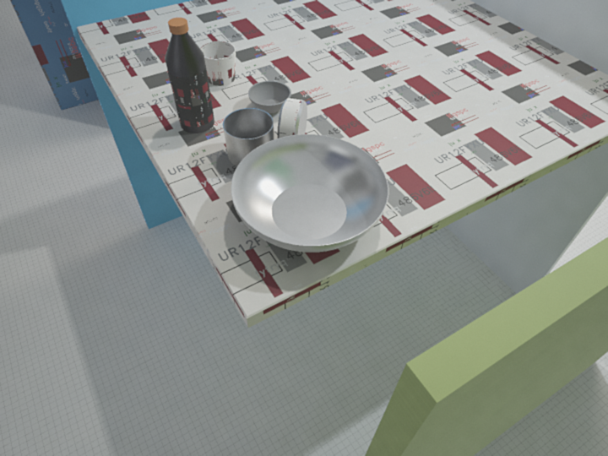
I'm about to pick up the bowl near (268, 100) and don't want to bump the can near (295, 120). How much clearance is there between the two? 0.035 metres.
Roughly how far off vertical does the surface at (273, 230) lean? 62°.
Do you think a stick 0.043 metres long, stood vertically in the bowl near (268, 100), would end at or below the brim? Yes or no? No.
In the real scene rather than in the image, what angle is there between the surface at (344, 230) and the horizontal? 27°.
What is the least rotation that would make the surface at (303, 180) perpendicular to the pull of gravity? 25°.
